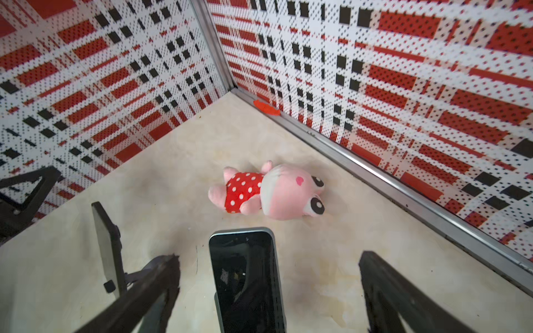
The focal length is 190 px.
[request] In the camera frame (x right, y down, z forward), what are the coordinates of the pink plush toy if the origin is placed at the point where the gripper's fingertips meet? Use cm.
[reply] (2.1, -0.8, 20.9)
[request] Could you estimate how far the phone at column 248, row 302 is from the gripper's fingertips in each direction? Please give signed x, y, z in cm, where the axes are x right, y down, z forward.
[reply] (-2.2, 9.1, 10.8)
